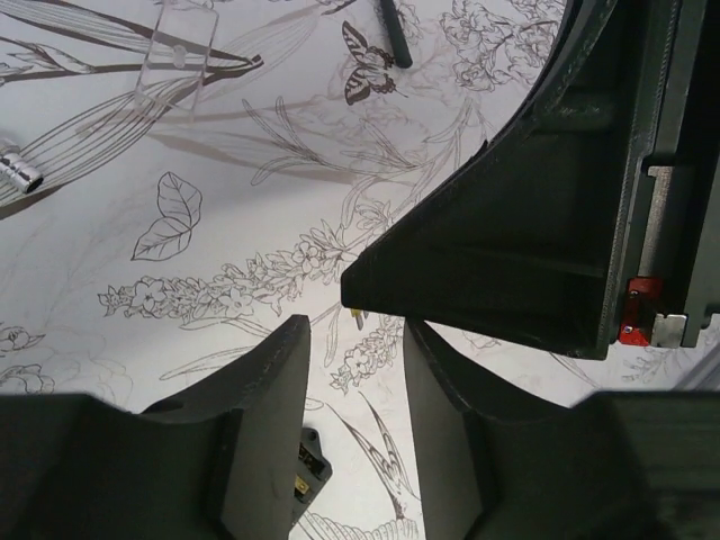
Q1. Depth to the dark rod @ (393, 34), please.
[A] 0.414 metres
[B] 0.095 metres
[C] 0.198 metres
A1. A

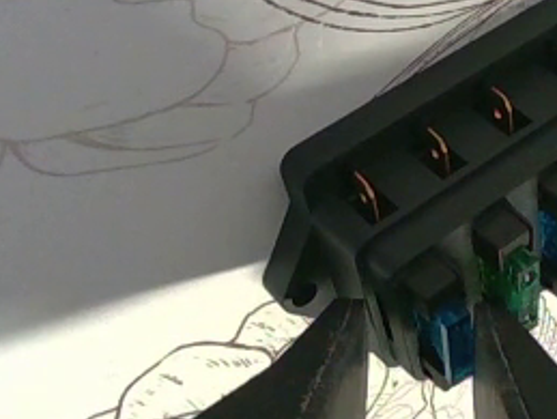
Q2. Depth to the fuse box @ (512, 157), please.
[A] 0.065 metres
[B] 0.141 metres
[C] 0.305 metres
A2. B

